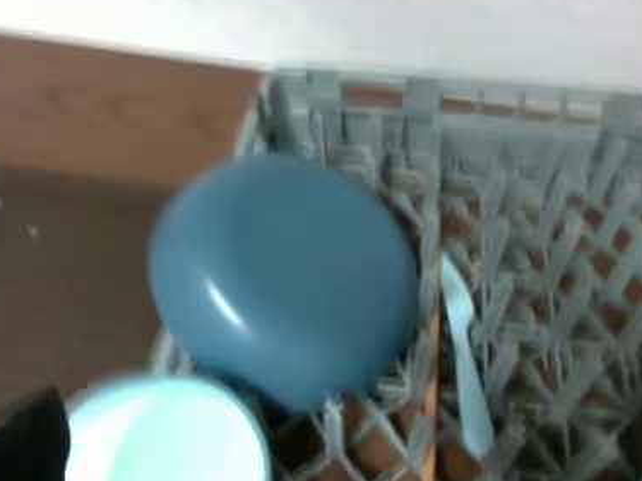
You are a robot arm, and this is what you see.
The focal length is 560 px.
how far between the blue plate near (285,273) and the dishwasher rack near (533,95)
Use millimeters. About 301 mm
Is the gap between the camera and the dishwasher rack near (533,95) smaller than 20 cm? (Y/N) N
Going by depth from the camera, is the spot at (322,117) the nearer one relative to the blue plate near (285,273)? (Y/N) N
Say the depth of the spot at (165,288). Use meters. About 0.361 m
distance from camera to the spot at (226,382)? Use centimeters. About 35.4 cm
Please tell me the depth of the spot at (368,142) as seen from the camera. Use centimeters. About 57.5 cm
